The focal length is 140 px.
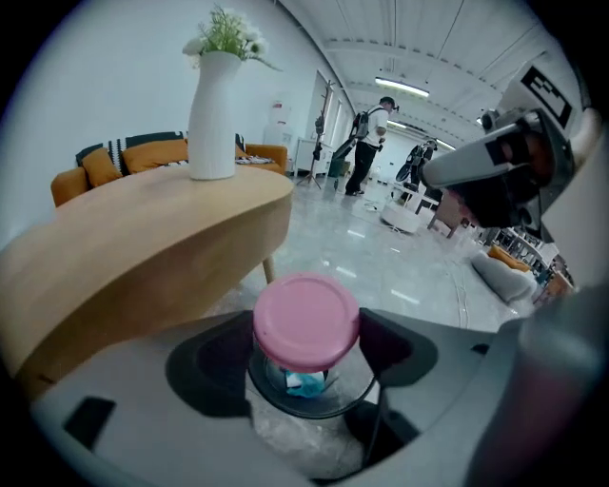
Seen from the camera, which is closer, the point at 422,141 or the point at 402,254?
the point at 402,254

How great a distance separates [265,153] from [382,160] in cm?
531.4

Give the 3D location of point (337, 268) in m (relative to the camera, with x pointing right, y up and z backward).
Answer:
(0.174, -0.137, -0.753)

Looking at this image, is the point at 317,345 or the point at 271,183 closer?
the point at 317,345

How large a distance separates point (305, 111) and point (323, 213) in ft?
7.647

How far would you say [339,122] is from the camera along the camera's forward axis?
3.514 meters

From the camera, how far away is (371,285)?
0.686 metres

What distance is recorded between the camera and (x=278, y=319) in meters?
0.082

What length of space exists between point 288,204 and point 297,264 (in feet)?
1.681

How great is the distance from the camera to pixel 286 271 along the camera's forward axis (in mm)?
671

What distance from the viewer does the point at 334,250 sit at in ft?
2.897

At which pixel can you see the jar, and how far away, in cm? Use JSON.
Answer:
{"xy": [306, 322], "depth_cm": 8.2}

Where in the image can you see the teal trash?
(306,381)

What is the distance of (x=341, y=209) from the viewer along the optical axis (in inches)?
60.71

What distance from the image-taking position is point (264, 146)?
129.0cm

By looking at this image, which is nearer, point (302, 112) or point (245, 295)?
point (245, 295)

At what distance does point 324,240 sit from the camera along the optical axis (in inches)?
37.70

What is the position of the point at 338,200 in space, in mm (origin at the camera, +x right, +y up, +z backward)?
(445, 573, -1845)

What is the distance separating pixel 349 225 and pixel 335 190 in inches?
49.49
